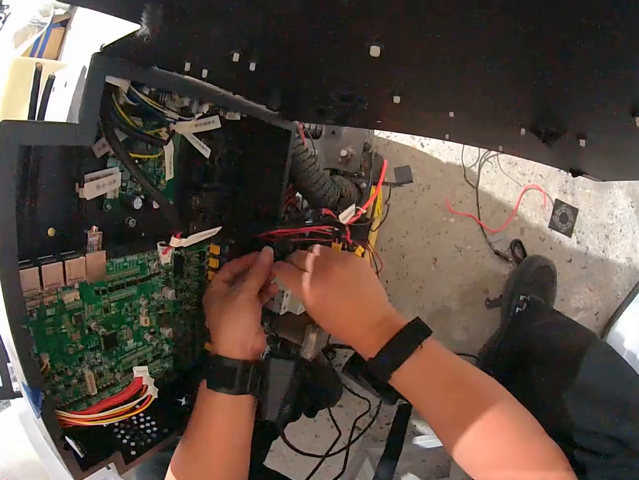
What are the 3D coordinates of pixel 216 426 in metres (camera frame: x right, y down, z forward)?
(-0.093, 0.176, 0.235)

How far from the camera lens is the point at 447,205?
0.56m

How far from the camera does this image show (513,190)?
497 millimetres

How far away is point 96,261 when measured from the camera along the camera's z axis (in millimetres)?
159

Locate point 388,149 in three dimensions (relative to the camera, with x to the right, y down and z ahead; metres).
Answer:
(0.142, -0.182, 0.589)

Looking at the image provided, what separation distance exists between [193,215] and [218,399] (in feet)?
0.61

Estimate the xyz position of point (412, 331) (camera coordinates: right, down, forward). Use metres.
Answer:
(0.082, 0.078, 0.249)

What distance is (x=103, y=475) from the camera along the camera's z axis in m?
0.55

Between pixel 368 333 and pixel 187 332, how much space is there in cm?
21.1

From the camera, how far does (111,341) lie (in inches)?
7.57

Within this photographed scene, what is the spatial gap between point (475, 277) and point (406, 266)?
5.82 inches

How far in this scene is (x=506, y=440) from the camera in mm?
167

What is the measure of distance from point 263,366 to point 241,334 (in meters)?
0.04

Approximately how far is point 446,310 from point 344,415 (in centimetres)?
38.1

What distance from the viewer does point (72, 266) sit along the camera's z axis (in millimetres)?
139

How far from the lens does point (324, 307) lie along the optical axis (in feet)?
0.86

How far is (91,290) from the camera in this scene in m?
0.17
